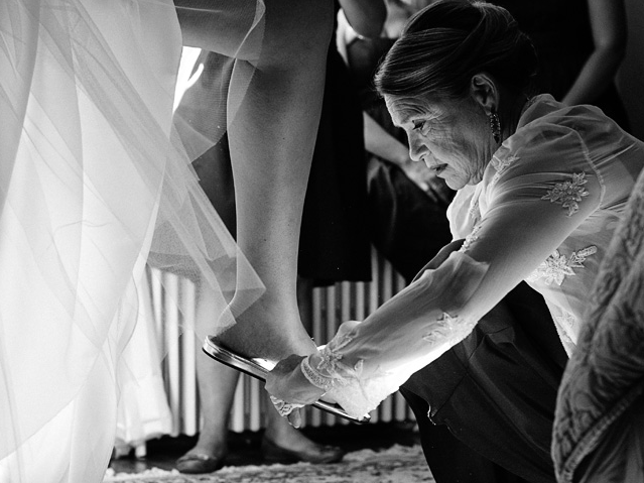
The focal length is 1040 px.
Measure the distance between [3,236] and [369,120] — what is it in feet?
5.65

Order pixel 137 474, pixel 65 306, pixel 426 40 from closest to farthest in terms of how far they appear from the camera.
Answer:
pixel 65 306 → pixel 426 40 → pixel 137 474

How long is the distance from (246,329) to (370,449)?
1.21 meters

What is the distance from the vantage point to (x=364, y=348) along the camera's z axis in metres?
1.02

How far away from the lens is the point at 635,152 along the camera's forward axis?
3.85ft

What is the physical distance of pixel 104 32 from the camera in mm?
1083

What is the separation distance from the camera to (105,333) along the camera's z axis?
1010 millimetres

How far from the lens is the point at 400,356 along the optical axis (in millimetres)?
1021

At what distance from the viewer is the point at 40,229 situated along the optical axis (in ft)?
3.32

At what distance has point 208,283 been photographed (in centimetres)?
116

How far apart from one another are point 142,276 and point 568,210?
463 mm

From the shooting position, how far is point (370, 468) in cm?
218

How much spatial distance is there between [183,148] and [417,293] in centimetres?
32

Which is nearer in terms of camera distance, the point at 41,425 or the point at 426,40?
the point at 41,425

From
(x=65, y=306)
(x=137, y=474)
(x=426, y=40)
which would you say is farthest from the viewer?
(x=137, y=474)

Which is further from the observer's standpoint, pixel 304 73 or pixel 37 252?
pixel 304 73

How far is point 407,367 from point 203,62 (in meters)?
0.59

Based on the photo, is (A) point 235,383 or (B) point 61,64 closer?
(B) point 61,64

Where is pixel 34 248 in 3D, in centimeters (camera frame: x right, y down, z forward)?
(-28, 1, 100)

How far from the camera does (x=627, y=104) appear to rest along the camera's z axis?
3022mm

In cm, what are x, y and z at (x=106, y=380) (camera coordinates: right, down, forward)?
(-22, 14, 107)

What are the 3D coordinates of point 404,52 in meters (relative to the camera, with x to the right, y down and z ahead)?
(0.09, -0.22, 1.20)

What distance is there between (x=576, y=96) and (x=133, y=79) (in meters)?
1.74
